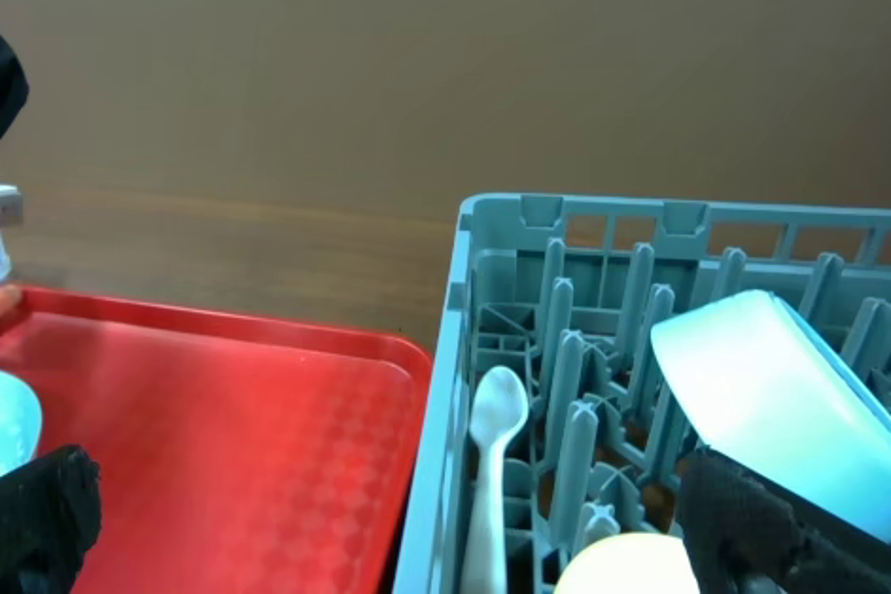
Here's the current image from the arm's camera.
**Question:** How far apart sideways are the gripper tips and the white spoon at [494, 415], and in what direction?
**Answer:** Right: 5.5 cm

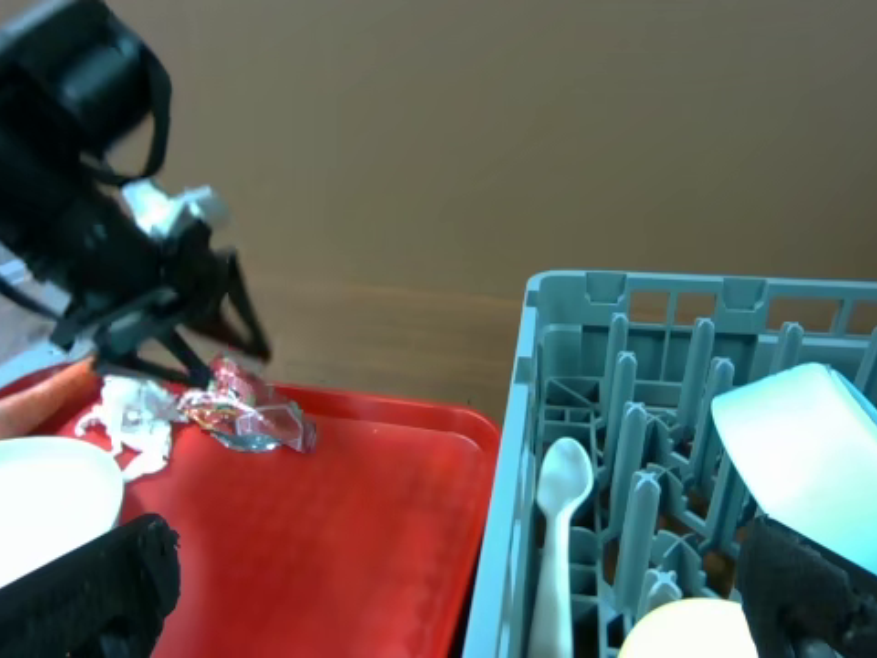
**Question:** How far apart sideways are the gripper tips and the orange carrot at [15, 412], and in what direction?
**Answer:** Left: 31.5 cm

